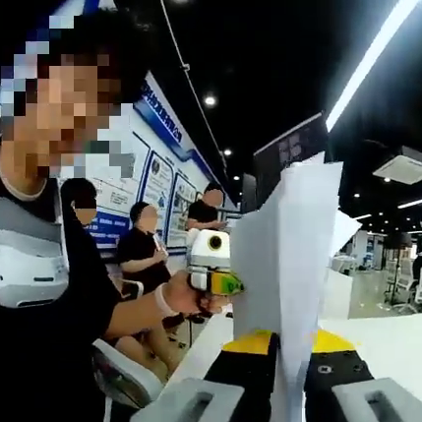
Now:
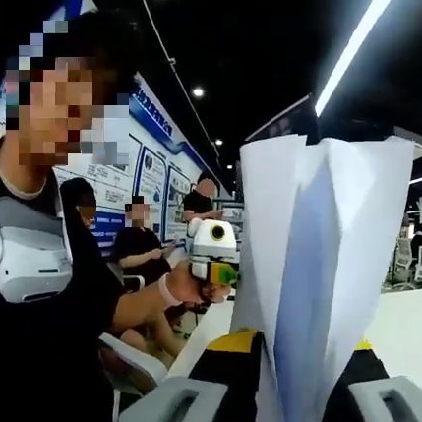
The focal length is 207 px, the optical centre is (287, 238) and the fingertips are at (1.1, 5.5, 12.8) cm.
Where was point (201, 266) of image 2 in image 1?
[200, 276]
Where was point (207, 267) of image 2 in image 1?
[207, 277]
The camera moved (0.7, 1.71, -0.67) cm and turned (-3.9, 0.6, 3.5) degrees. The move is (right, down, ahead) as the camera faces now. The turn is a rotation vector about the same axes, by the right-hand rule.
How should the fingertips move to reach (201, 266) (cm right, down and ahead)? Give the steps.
Same point in image 1: (200, 276)
Lens distortion: too large to triangulate
Depth ≈ 29.6 cm
Right of the camera ≈ -13.2 cm
Down from the camera ≈ 4.3 cm
Offset = (right, down, depth) − fingertips = (-13.2, 4.3, 29.6) − (1.1, 5.5, 12.8) = (-14.3, -1.2, 16.8) cm
If I closed now, would that point be between the fingertips? no
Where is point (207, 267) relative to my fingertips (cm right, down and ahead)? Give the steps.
Same point in image 1: (207, 277)
Lens distortion: too large to triangulate
Depth ≈ 29.3 cm
Right of the camera ≈ -12.1 cm
Down from the camera ≈ 4.4 cm
Offset = (right, down, depth) − fingertips = (-12.1, 4.4, 29.3) − (1.1, 5.5, 12.8) = (-13.2, -1.1, 16.5) cm
If I closed now, would that point be between the fingertips? no
